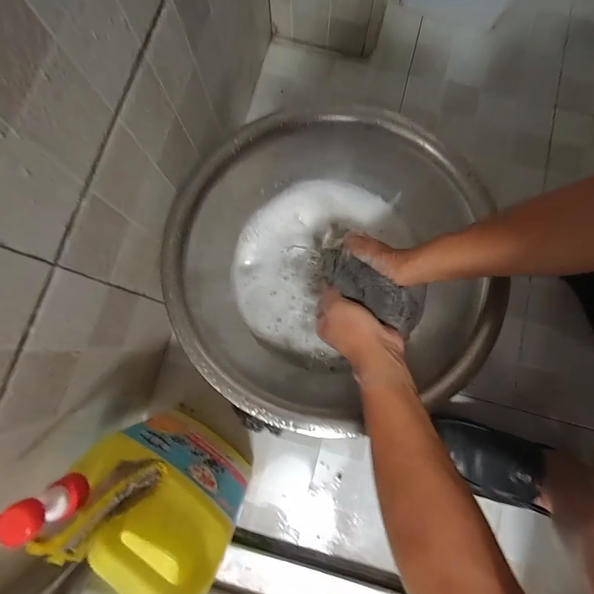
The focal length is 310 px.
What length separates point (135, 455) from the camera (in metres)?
0.341

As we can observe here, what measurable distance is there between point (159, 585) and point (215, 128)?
541 millimetres

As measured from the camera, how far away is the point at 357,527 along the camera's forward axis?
0.494 meters

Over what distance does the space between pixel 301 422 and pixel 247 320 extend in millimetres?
216

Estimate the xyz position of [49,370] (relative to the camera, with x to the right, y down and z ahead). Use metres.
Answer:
(-0.236, 0.070, 0.298)

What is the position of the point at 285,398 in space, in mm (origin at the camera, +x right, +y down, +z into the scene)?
(-16, 137, 423)

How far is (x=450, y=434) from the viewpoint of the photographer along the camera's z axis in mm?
483

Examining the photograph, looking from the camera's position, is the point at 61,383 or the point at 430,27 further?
the point at 430,27

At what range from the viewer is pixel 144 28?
1.001 feet

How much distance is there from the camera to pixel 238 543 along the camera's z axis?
0.475 m

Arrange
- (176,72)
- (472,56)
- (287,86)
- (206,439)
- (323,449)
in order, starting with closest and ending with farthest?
(176,72), (206,439), (323,449), (287,86), (472,56)

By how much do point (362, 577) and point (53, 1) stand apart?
2.377ft

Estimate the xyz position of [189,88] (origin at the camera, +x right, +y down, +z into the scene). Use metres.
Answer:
(-0.139, -0.270, 0.405)

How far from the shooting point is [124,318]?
1.325ft

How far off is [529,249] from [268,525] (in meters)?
0.524

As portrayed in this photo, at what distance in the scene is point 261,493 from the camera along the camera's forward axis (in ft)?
1.662

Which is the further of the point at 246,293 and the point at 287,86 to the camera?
the point at 287,86

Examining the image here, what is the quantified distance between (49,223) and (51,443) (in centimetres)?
22.8

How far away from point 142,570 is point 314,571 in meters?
0.314

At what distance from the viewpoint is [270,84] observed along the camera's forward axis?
0.633 meters

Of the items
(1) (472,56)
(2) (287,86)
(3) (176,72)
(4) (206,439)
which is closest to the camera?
(3) (176,72)

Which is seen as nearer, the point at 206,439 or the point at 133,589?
the point at 133,589

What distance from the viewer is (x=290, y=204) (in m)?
0.559
